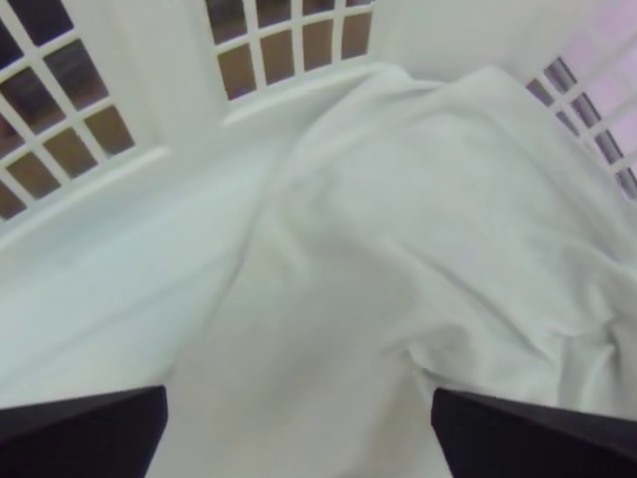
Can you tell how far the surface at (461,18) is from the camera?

about 21.0 cm

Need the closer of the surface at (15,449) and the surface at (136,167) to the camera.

the surface at (15,449)

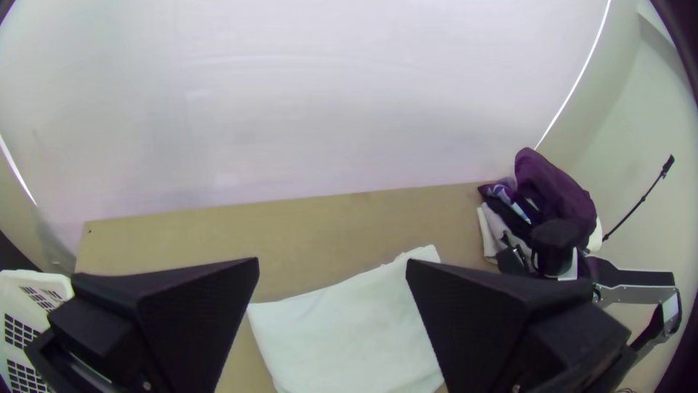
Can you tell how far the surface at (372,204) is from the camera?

about 50.4 cm

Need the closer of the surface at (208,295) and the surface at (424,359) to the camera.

the surface at (208,295)

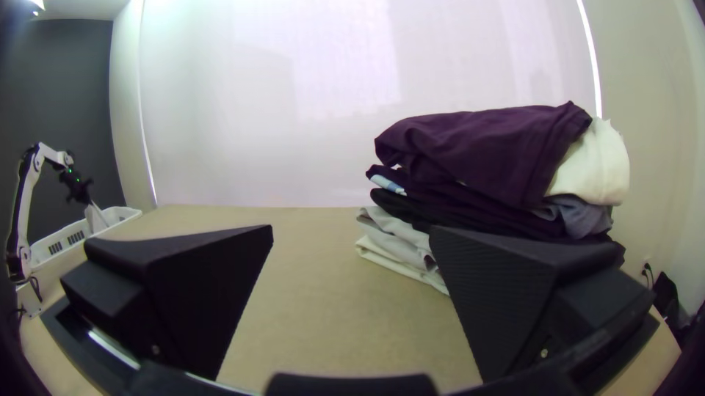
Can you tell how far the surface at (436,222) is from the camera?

about 29.0 cm

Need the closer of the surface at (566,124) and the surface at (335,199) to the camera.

the surface at (566,124)

